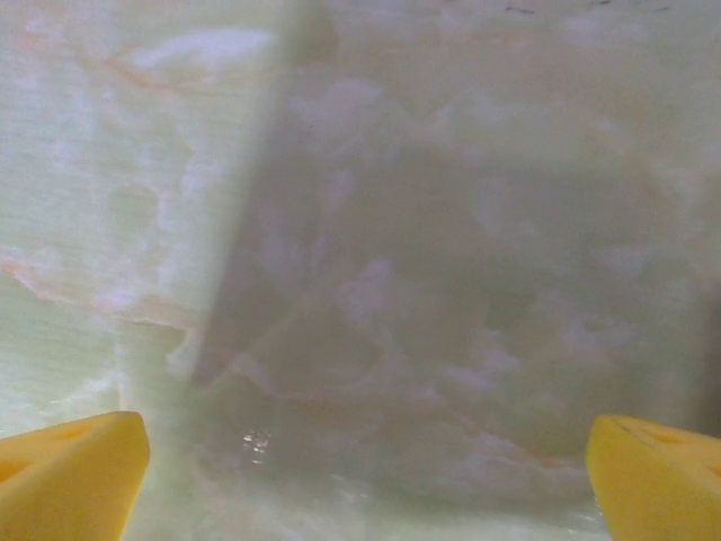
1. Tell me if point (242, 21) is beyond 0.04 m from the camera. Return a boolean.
True
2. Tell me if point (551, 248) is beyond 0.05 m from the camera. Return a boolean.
True
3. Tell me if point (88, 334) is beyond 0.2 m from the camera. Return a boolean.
False
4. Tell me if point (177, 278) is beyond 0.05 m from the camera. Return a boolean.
True
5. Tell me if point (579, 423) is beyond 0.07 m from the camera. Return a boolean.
True
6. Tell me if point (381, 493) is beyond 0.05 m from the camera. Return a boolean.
True
